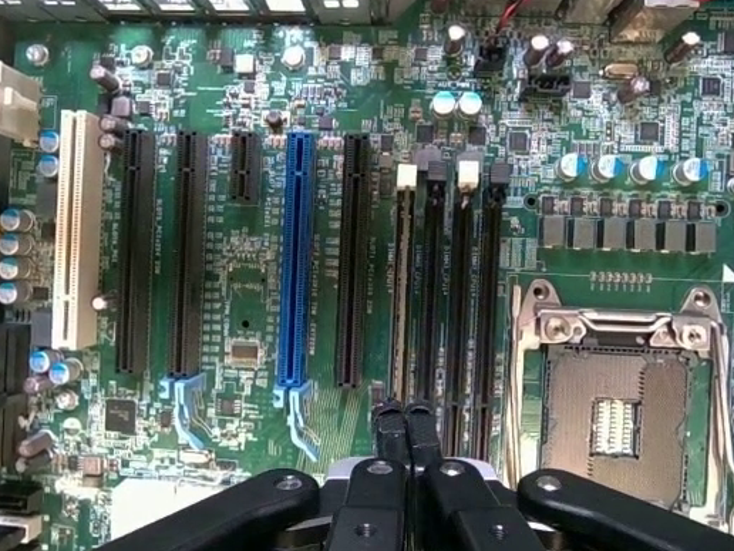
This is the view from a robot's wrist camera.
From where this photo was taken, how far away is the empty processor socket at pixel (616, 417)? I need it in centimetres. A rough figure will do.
20 cm
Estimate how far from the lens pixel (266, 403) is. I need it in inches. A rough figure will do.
8 in
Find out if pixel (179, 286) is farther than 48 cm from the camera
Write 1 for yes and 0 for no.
0
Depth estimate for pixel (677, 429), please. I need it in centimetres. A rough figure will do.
20 cm
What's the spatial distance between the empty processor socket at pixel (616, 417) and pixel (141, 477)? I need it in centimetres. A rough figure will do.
18 cm
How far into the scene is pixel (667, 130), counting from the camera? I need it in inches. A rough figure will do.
8 in
